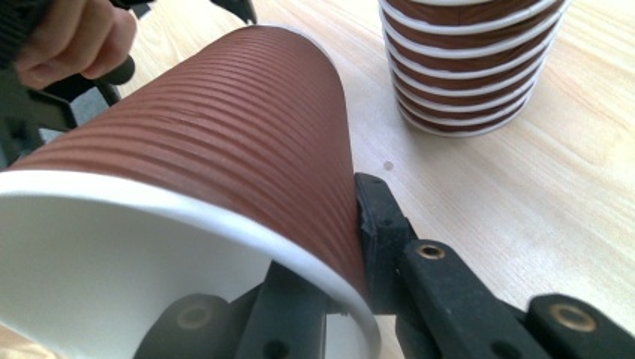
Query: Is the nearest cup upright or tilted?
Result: Tilted on its side
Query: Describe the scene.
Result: Black gripper jaws hold the wall of a ribbed brown paper cup with a white rim and white inside. Behind it, a stack of similar cups stands on a light wood-grain surface. Part of a person's hand shows at the upper left, next to some black equipment.
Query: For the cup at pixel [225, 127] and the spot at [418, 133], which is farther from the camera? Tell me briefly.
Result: The spot at [418, 133] sits farther back.
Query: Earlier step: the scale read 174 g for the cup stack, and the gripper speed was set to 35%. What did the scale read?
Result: 174 g
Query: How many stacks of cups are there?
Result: There is one stack of cups.
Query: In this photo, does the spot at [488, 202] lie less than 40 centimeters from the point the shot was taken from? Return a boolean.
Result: True
